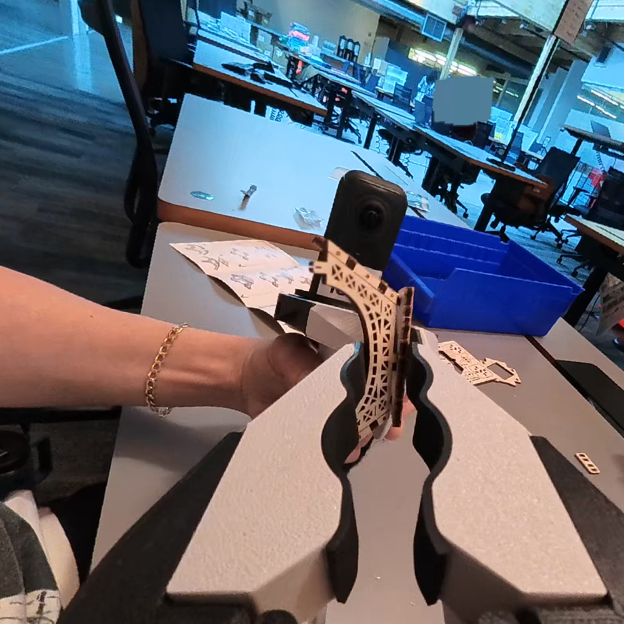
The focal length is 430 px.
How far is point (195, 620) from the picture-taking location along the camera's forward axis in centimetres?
5.7

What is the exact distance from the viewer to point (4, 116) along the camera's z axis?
142.97 inches

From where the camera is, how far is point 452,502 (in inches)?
2.73

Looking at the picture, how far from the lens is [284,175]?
3.709 ft

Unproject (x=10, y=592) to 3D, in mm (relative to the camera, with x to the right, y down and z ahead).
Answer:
(-145, 141, 220)

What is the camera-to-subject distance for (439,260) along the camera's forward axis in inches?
31.73

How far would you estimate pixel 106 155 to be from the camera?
3.525 metres

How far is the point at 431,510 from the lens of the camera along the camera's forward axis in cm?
6.8

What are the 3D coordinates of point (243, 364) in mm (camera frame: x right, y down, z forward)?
(-44, 40, 312)

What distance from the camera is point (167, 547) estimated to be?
6.9cm

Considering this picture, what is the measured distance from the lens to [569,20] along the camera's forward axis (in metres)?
2.957
